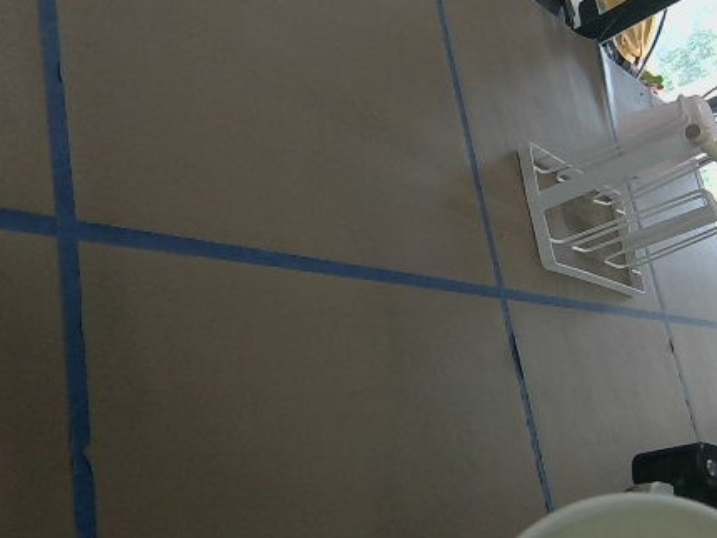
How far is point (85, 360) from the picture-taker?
354 mm

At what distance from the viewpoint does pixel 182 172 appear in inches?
16.98

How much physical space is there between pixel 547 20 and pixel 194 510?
0.800 meters

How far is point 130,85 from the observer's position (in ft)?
1.389

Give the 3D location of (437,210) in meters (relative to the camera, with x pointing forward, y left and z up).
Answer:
(0.621, -0.064, 0.047)

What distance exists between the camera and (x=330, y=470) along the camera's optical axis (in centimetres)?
44.4

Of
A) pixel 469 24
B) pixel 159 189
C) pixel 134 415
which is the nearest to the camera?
pixel 134 415

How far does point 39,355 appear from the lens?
339mm

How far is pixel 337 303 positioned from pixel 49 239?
188 millimetres

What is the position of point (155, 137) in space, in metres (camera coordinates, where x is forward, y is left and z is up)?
(0.425, 0.108, 0.071)

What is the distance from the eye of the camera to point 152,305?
1.277ft

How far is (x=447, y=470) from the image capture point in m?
0.526

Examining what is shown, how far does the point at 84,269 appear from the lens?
0.367m

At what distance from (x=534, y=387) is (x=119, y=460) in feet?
1.301

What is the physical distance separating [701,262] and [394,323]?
2.657ft

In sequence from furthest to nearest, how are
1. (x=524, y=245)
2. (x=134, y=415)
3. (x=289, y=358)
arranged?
(x=524, y=245)
(x=289, y=358)
(x=134, y=415)

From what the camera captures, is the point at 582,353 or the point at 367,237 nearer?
the point at 367,237

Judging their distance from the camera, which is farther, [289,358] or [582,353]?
[582,353]

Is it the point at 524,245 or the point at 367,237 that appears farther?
the point at 524,245

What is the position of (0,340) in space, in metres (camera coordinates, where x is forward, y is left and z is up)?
(0.329, 0.147, -0.030)

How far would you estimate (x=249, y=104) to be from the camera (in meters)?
0.490

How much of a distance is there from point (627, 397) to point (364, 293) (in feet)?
1.338

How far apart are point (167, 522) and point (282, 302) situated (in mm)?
144
